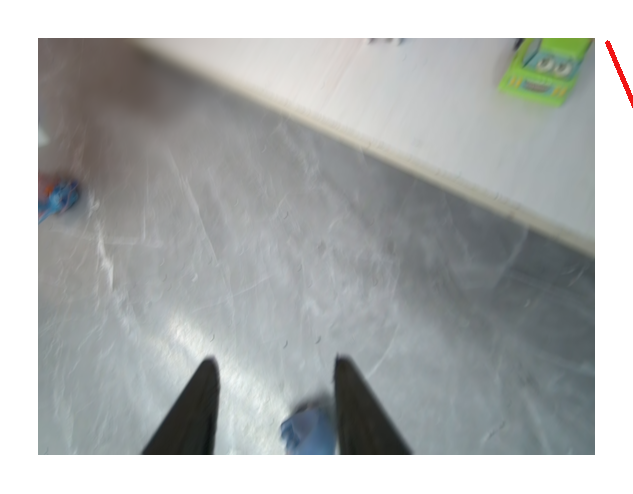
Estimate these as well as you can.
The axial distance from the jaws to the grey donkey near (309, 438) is 4.4 centimetres.
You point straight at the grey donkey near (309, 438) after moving 2.0 centimetres to the right and 11.7 centimetres down.
